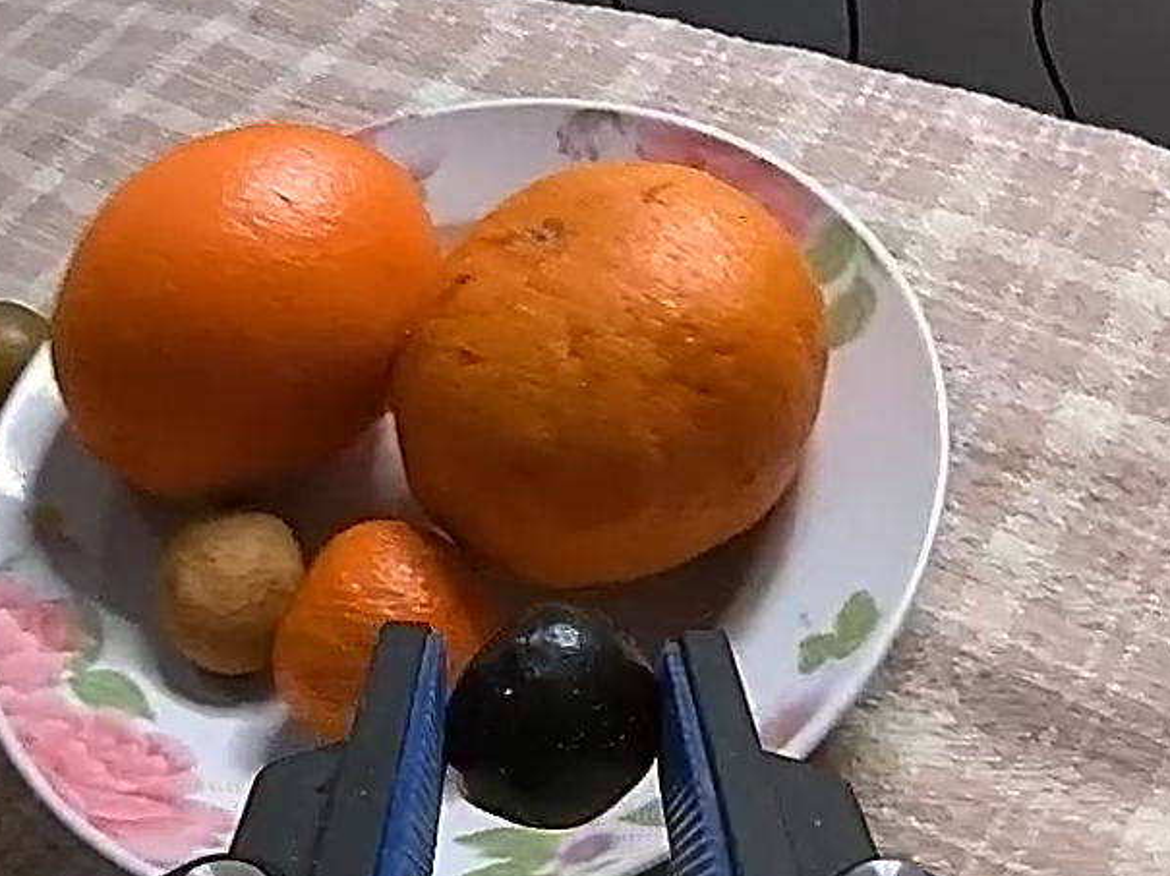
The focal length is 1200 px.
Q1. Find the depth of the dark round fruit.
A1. about 11.7 cm

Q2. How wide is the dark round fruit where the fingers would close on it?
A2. about 2.3 cm

